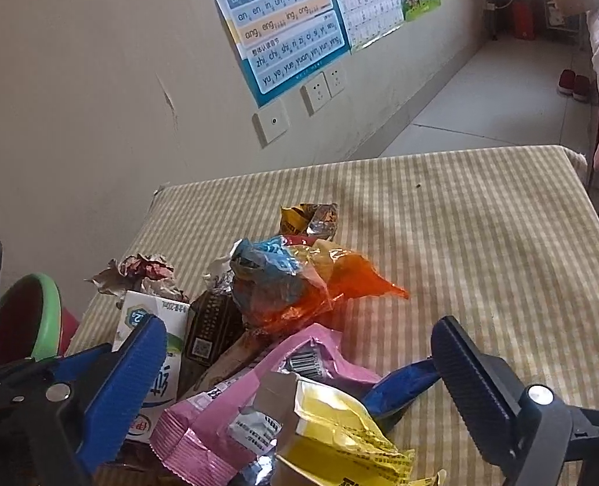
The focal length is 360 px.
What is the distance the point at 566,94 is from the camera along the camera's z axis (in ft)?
3.814

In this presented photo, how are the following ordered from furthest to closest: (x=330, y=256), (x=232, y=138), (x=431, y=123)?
(x=431, y=123), (x=232, y=138), (x=330, y=256)

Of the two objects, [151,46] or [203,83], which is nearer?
[151,46]

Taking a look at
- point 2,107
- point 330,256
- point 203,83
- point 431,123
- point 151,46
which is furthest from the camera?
point 431,123

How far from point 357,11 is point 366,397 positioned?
1103 millimetres

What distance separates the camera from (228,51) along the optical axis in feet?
2.250

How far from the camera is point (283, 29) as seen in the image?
766mm

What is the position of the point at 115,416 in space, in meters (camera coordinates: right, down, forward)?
(-0.045, 0.044, 0.073)

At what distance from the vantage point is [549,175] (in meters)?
0.302

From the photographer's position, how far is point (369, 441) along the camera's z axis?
5.38 inches

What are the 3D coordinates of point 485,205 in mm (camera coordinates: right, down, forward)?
(176, -33, 304)

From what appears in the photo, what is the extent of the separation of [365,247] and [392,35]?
3.621ft

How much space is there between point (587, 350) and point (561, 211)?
0.144 m

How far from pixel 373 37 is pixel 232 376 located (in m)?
1.142

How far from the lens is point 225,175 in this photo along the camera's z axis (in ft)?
2.611

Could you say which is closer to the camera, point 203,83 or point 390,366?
point 390,366

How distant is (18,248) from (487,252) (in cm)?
70.0

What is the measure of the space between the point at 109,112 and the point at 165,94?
0.122m

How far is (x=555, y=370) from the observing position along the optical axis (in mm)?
183

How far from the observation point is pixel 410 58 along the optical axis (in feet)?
3.967

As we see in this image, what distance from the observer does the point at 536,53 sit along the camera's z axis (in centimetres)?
154.0

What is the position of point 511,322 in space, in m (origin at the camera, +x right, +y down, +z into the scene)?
(0.153, 0.059, 0.222)

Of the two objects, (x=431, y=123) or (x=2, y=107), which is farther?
(x=431, y=123)
